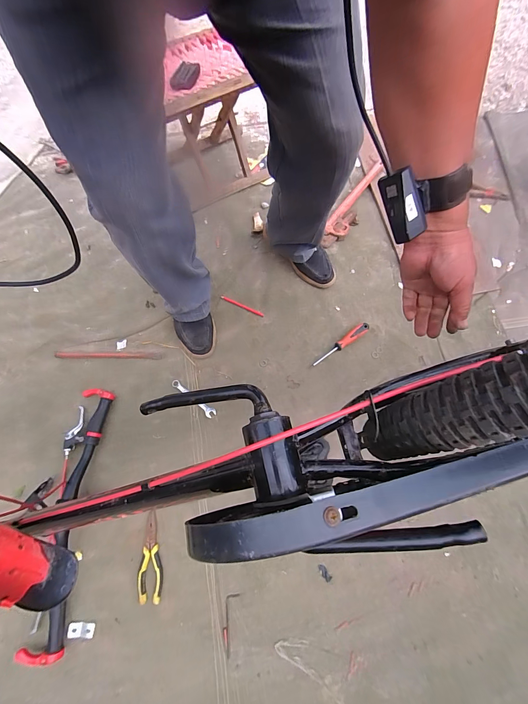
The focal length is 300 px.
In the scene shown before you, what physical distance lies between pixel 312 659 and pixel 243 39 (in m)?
1.074

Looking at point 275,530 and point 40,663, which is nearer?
point 275,530

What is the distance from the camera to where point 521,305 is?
85.4 centimetres

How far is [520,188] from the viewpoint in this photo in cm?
98.6

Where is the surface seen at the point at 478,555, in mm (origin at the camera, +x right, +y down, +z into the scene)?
(474, 449, 671)

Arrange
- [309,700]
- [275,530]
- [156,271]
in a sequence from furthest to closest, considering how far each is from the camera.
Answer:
1. [309,700]
2. [156,271]
3. [275,530]

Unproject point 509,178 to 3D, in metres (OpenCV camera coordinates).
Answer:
(0.830, -0.586, 1.024)

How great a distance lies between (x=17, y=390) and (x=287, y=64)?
0.908 metres

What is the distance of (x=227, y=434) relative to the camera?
0.762 meters

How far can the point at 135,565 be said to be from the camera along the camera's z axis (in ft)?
2.226

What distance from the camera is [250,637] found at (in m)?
0.638

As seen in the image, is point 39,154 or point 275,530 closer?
point 275,530

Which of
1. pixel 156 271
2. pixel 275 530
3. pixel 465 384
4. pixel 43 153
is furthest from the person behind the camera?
pixel 43 153

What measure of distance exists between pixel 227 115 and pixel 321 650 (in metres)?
1.308

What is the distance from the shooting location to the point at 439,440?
24.0cm

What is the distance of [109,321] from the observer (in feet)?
2.832

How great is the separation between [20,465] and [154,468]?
31.0cm

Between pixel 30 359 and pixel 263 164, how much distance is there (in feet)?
3.066

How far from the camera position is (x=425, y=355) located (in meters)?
0.828

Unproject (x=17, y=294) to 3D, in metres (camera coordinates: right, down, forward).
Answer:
(-0.699, -0.163, 0.858)

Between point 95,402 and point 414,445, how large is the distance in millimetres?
775

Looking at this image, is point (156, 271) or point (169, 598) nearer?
point (156, 271)

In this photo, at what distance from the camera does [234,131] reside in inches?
34.93
